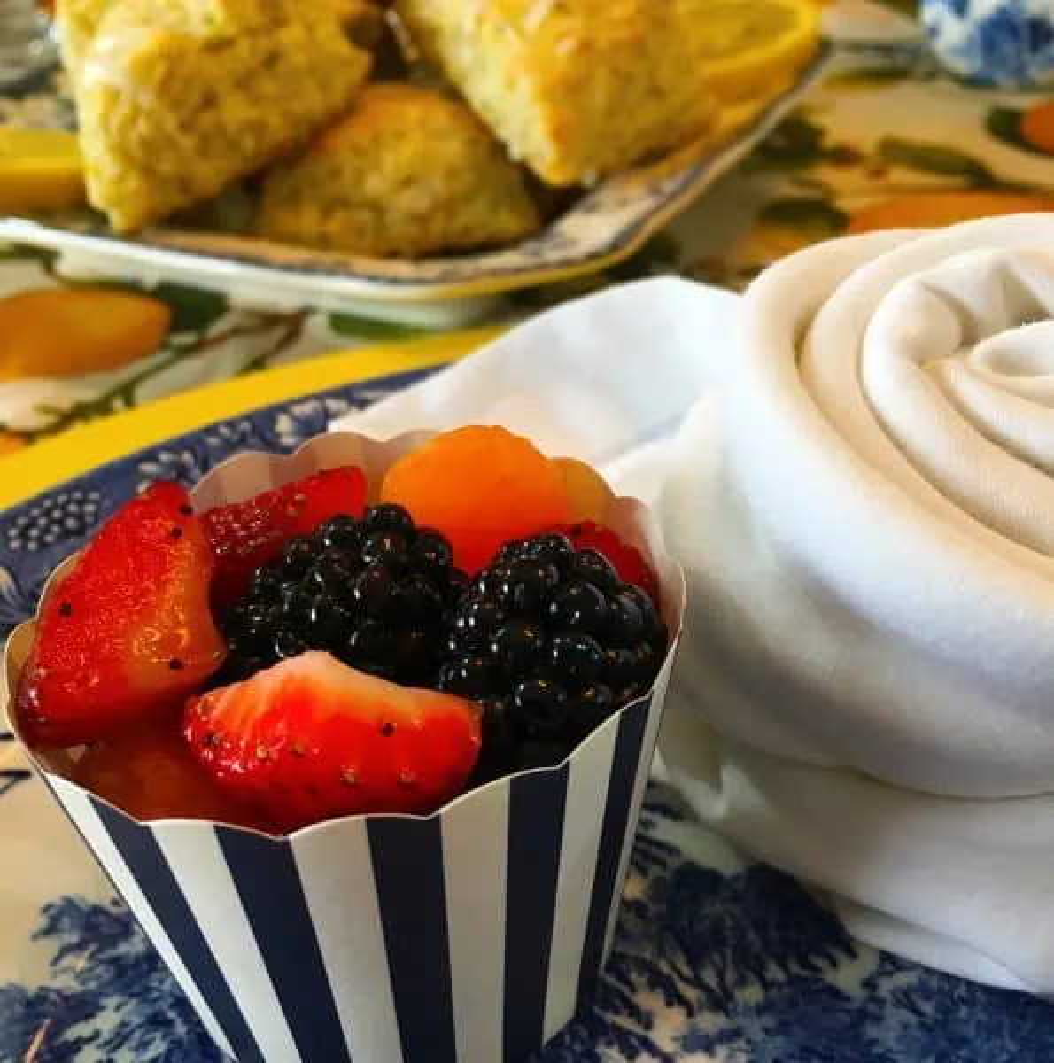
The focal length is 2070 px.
- Which is nearer in depth, the cluster of blackberry at pixel (459, 629) or the scone at pixel (399, 183)?
- The cluster of blackberry is nearer the lens.
- Find the depth of the strawberry slice at pixel (332, 741). I need it in inches.
- The strawberry slice at pixel (332, 741) sits about 8.0 inches away.
- Q: distance between the point at (489, 151) and the scone at pixel (399, 183) in inches?
- That's roughly 0.8 inches.
- how far away is the point at (619, 380) from the camera in this shot
I need it in inches.
- About 12.8 inches from the camera.
- From where this photo was taken, how far away is the blackberry at pixel (548, 651) in inches?
- 8.4 inches from the camera.
- Which is farther away in this picture, the fruit salad or the point at (489, 151)?
- The point at (489, 151).
